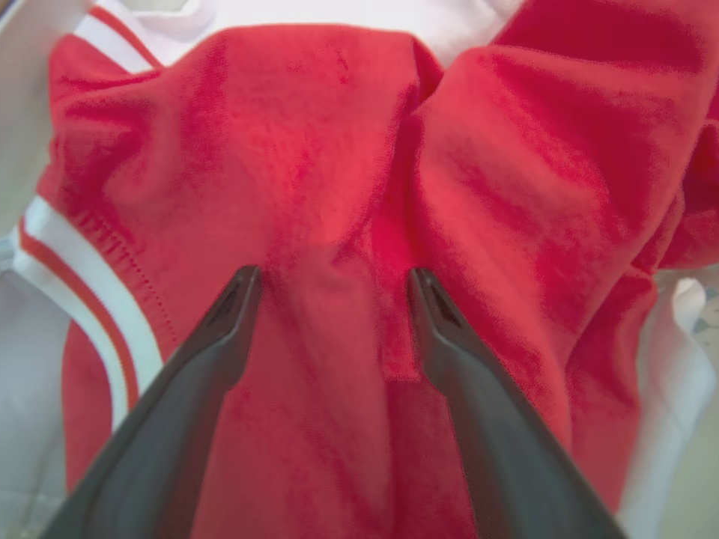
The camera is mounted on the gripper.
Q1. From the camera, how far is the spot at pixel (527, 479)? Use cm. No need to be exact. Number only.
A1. 6

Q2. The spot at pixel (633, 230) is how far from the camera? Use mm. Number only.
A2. 124

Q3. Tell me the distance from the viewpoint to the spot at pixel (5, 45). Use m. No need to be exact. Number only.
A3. 0.18

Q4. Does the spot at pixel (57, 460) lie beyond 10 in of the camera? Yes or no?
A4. No.

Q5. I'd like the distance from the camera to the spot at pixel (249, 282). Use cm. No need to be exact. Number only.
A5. 10

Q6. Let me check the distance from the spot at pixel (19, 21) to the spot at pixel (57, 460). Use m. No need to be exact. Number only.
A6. 0.25

